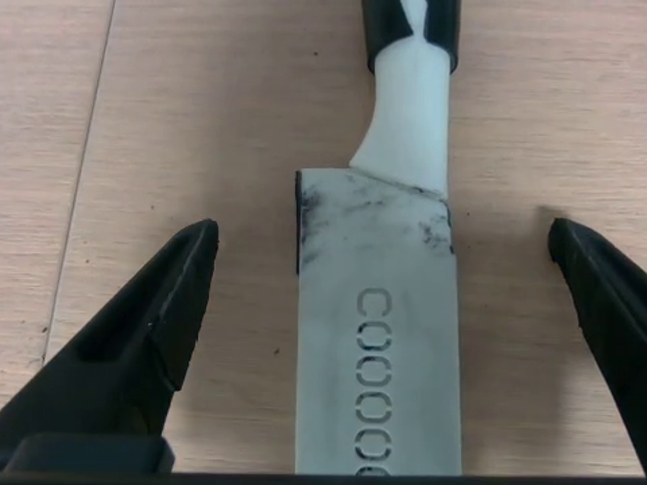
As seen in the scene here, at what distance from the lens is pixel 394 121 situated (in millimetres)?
116

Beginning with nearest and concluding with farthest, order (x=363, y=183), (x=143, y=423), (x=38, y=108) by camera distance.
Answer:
(x=143, y=423), (x=363, y=183), (x=38, y=108)

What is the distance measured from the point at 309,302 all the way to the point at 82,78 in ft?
0.358

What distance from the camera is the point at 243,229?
0.135 meters

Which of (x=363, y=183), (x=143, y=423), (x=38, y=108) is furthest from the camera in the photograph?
(x=38, y=108)

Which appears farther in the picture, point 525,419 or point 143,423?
point 525,419

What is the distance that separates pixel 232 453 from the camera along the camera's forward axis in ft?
0.412

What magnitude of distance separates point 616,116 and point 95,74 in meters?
0.166

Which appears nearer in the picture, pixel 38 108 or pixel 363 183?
pixel 363 183

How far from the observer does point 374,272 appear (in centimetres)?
10.6

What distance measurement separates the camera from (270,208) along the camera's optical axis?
0.442ft

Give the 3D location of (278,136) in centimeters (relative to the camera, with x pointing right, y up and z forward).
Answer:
(-1.4, 3.3, 13.8)

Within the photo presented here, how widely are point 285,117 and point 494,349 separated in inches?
3.69

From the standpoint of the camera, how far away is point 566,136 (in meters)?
0.129

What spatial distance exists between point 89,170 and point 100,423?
9.8 cm

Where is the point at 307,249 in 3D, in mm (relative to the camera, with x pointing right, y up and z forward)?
(-4, -2, 109)

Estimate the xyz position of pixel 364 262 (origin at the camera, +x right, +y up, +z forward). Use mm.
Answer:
(10, -5, 107)

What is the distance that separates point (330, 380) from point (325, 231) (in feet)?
0.117

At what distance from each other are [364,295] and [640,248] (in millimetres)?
85

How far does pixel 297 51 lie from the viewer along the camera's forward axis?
5.60 inches

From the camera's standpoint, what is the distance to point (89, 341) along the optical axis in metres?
0.082

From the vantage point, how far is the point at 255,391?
0.127 m
